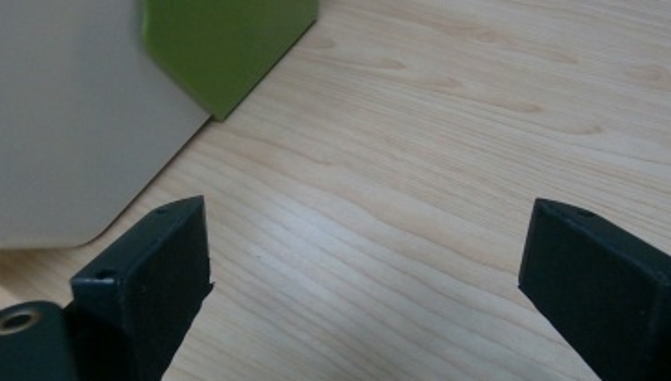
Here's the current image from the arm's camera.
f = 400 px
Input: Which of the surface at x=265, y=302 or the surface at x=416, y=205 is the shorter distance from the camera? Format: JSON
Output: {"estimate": "surface at x=265, y=302"}
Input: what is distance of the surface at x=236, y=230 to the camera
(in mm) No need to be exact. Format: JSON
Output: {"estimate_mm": 181}
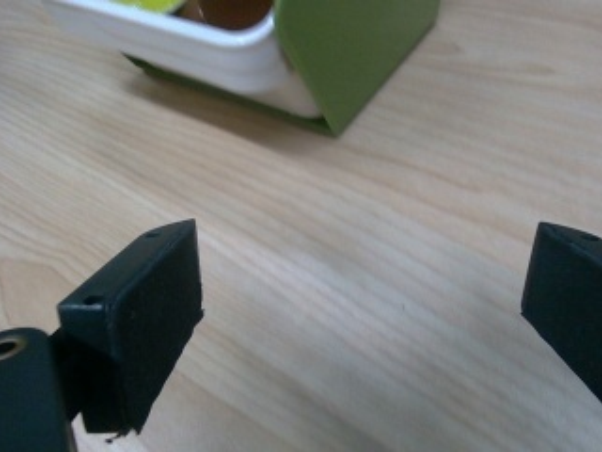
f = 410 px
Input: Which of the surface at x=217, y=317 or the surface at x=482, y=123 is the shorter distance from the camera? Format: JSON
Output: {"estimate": "surface at x=217, y=317"}
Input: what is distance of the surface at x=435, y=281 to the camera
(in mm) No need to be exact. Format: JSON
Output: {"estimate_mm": 139}
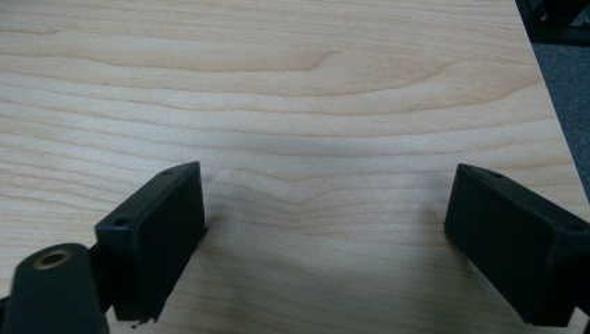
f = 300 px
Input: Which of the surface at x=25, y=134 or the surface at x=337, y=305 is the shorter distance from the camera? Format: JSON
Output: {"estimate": "surface at x=337, y=305"}
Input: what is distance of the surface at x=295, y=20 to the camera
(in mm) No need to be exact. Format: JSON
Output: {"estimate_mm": 150}
